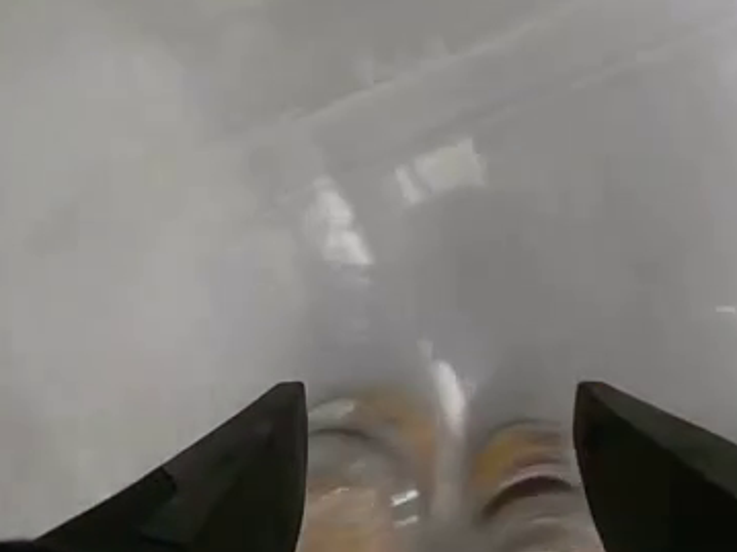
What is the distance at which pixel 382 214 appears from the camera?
187 millimetres

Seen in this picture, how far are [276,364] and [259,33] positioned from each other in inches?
3.67

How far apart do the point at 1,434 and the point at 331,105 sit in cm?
14.7

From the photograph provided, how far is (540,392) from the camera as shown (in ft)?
0.61

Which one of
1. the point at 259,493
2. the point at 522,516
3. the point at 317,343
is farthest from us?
the point at 317,343

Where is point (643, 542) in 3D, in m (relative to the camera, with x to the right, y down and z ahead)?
(0.035, 0.034, 0.082)

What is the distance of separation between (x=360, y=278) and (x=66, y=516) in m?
0.12

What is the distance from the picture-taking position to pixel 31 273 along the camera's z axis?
0.20 meters

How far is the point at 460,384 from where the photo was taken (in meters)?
0.19

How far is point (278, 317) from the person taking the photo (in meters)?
0.19

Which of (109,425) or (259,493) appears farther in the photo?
(109,425)

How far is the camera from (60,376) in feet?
0.68

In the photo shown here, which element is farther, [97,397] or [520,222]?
[97,397]

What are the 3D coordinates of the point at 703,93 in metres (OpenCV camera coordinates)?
(0.087, -0.047, 0.172)

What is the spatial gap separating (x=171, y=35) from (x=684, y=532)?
17.8 cm

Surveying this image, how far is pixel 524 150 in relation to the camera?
7.07 inches

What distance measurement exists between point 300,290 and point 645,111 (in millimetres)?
105

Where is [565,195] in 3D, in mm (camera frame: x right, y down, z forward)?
(53, -22, 179)

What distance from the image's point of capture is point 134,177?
197mm

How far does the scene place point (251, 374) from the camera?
197mm

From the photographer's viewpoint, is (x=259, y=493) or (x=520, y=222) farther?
(x=520, y=222)

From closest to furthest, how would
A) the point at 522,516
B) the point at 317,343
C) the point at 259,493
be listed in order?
1. the point at 259,493
2. the point at 522,516
3. the point at 317,343

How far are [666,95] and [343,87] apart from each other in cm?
8.5
